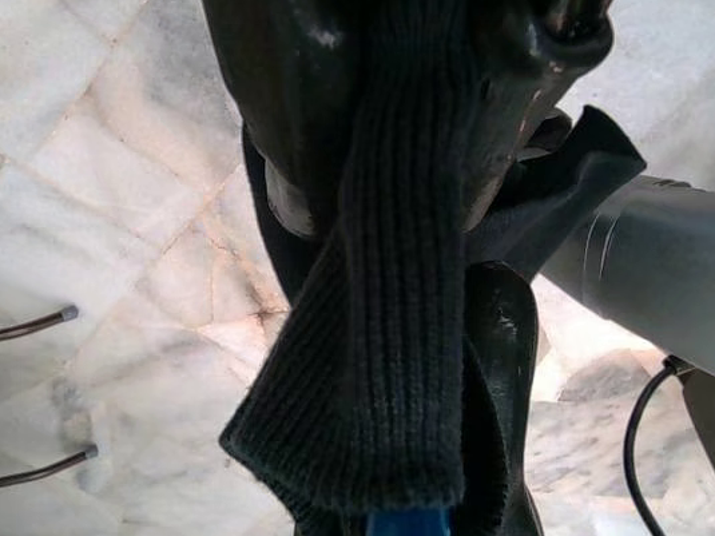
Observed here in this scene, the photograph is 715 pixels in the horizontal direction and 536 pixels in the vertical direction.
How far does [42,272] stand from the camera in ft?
3.081

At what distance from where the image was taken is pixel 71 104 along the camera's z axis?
0.791 meters

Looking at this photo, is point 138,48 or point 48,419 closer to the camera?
point 138,48

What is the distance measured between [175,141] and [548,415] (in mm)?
851

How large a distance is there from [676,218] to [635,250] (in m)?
0.023

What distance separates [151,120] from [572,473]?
1059mm

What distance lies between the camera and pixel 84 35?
74.2 centimetres

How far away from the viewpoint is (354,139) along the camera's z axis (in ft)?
0.200

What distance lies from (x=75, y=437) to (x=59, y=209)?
57.1cm

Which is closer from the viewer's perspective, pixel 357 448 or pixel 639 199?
pixel 357 448

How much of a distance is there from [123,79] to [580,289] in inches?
28.78

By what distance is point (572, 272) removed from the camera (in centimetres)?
29.7

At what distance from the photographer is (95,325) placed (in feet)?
3.286

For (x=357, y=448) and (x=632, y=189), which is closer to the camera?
(x=357, y=448)

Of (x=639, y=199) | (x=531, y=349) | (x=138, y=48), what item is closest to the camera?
(x=531, y=349)

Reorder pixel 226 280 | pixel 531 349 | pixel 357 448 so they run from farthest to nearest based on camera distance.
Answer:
pixel 226 280
pixel 531 349
pixel 357 448

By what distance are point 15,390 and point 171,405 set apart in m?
0.320

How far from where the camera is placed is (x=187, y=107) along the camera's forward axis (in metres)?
0.796

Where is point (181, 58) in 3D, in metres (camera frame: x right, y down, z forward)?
(-0.257, -0.305, 0.758)

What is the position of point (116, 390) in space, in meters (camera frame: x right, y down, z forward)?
(-0.499, 0.254, 1.094)

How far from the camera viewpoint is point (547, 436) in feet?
3.523

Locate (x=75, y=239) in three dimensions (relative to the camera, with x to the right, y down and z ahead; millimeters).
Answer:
(-489, -49, 908)

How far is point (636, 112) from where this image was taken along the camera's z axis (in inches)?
31.05
